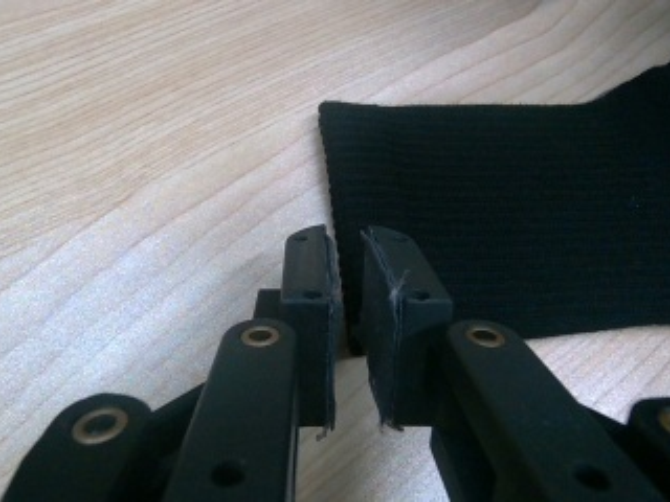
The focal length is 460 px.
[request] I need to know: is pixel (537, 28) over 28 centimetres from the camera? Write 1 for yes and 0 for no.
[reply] 0
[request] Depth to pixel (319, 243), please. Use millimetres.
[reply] I'd estimate 90 millimetres.
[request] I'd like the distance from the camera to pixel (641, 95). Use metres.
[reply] That's 0.160 metres.
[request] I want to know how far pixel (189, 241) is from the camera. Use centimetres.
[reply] Its depth is about 12.4 centimetres.
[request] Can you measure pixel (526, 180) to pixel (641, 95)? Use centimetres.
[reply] It comes to 5.9 centimetres.
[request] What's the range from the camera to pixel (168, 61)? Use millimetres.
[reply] That's 147 millimetres.
